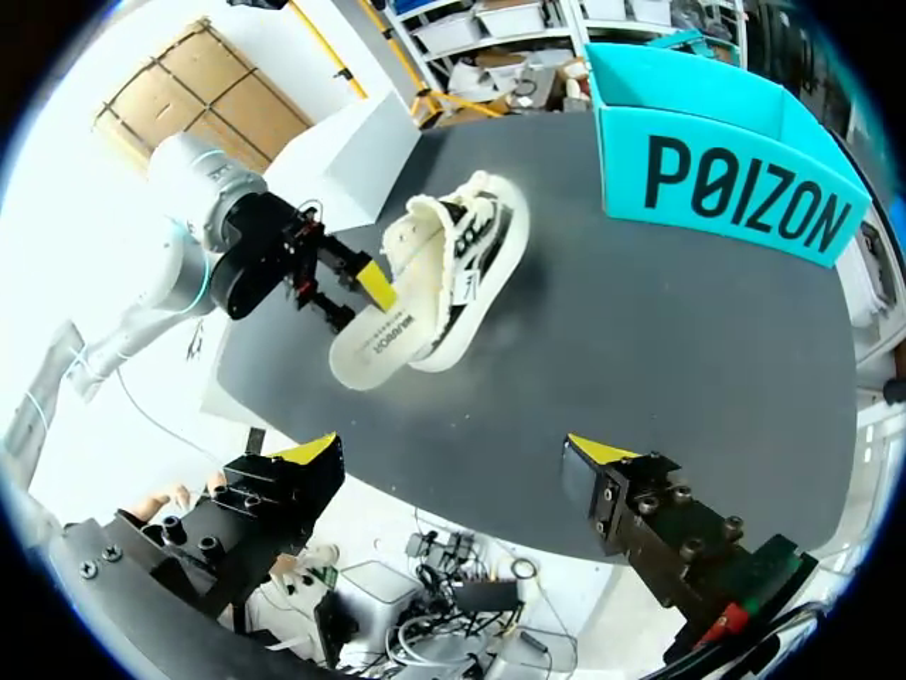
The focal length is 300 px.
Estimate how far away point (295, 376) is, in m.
0.424
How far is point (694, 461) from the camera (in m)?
0.189
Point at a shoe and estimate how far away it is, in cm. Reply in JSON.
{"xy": [455, 248], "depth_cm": 26.4}
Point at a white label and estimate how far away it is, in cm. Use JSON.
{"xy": [467, 282], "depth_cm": 29.4}
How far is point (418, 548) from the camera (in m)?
0.792
